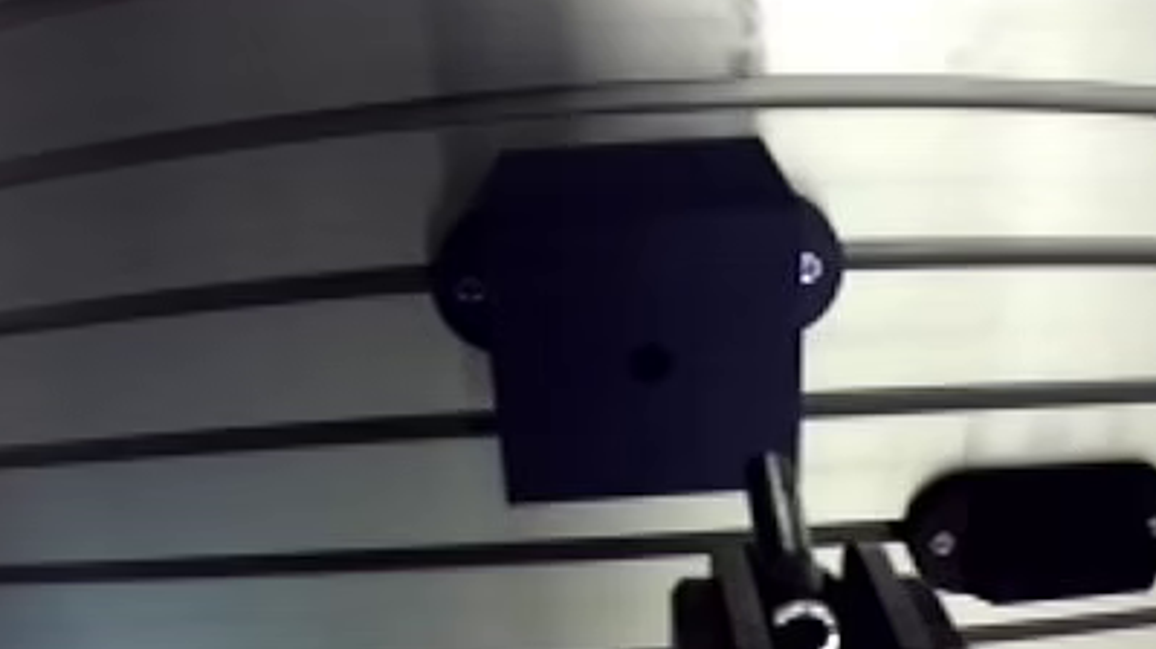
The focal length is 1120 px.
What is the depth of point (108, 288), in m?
0.32
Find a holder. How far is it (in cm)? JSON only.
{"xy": [1038, 528], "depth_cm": 35.1}
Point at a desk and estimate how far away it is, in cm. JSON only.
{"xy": [105, 476], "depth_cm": 35.8}
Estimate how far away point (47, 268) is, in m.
0.32
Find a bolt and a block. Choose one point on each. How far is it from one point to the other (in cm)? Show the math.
Bolt: pixel (777, 520), depth ≈ 18.8 cm
Block: pixel (641, 317), depth ≈ 25.6 cm
Offset across the image ≈ 4.9 cm
Depth offset = 25.6 − 18.8 = 6.8 cm
Distance = √(offset across the image² + depth offset²) = √(4.9² + 6.8²) = 8.4 cm
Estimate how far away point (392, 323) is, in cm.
33.2
